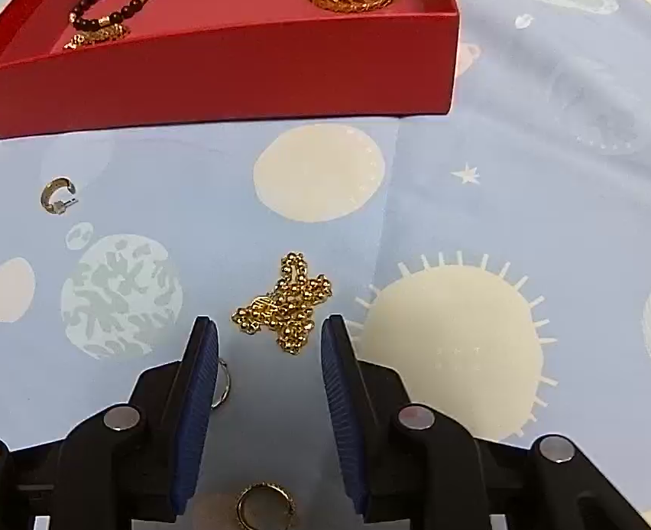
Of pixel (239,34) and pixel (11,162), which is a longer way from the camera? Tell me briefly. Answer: Of the two, pixel (239,34) and pixel (11,162), the farther is pixel (11,162).
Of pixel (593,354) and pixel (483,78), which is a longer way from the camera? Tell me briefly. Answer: Of the two, pixel (593,354) and pixel (483,78), the farther is pixel (483,78).
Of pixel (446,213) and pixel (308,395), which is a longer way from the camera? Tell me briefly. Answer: Of the two, pixel (446,213) and pixel (308,395), the farther is pixel (446,213).
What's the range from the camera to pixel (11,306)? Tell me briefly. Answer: Pixel (11,306) has a depth from the camera of 6.4 inches.
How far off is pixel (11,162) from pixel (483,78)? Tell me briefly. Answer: Measured in 3D, the distance from pixel (483,78) to pixel (11,162) is 9.4 inches.
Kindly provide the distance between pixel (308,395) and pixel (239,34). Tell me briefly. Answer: The estimated distance from pixel (239,34) to pixel (308,395) is 5.0 inches.
